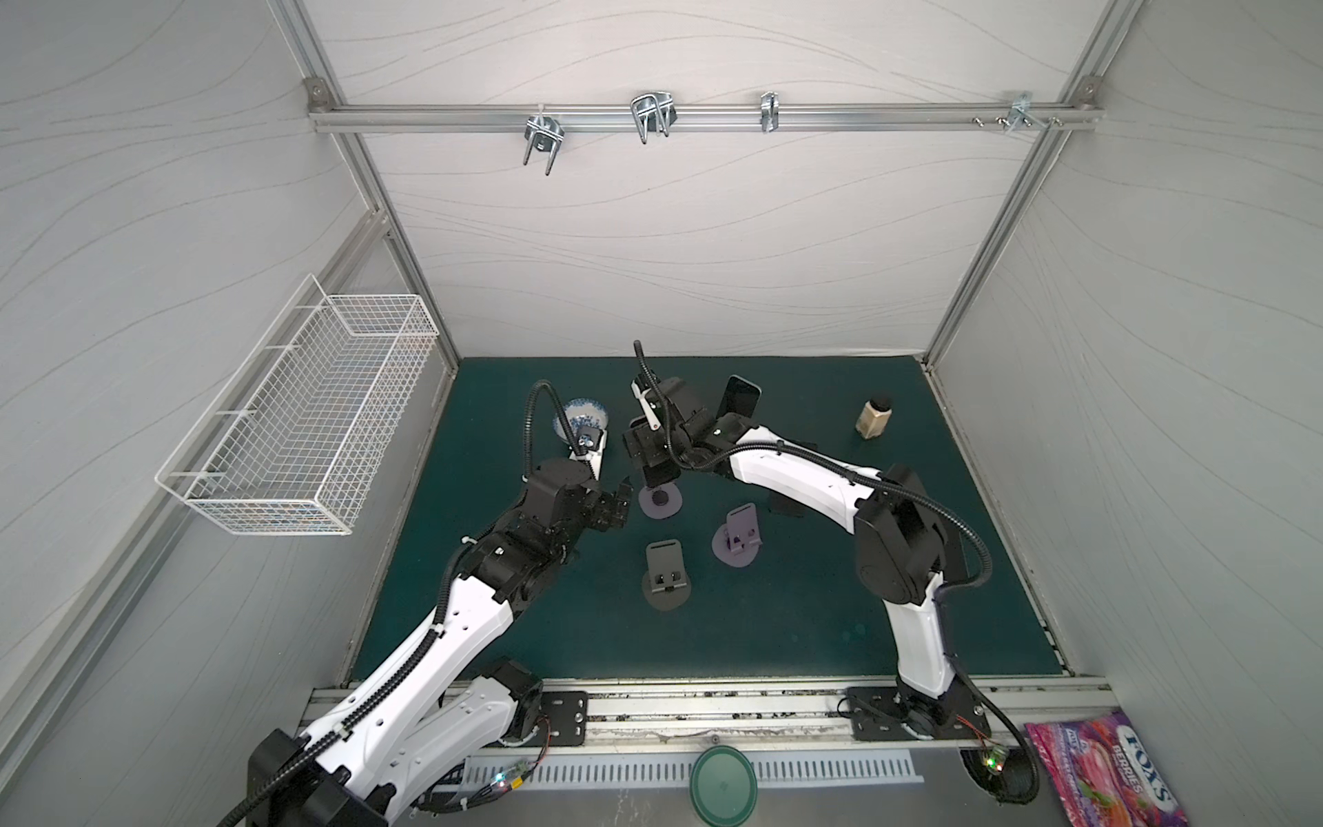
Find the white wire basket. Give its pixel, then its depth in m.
(295, 441), 0.694 m
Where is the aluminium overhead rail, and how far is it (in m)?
(685, 116), 0.802 m
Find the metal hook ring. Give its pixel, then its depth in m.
(768, 118), 0.797 m
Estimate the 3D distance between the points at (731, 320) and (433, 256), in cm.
66.3
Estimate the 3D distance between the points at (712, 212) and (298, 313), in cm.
70.9
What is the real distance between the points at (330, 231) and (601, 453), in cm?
60.3
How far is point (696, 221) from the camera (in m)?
0.989
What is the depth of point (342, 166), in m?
0.865
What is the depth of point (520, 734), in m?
0.662
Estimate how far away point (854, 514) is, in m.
0.514
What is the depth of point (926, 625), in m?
0.581
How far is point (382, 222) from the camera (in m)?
0.950
